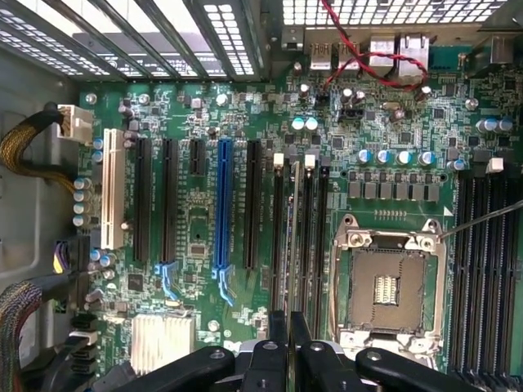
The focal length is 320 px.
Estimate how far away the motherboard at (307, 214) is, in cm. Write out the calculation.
Physical size ~ 30.9 cm
Endpoints: (76, 215), (517, 214)
Size in pixels = sqrt((517 - 76)**2 + (215 - 214)**2) = 441 px
Distance = focal length * physical size / size in pixels = 320 * 30.9 / 441 = 22.4 cm
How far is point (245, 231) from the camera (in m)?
0.23
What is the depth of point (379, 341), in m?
0.22
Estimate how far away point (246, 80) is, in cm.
22.9
